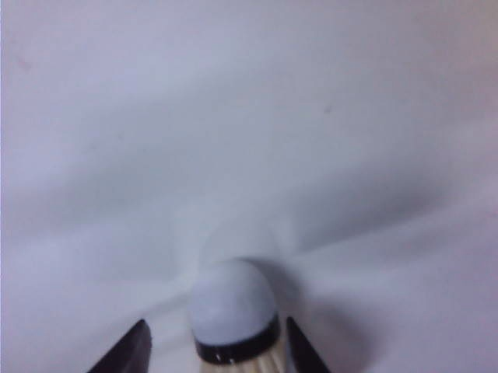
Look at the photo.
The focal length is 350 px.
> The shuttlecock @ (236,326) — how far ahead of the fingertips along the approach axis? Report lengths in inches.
0.3 in
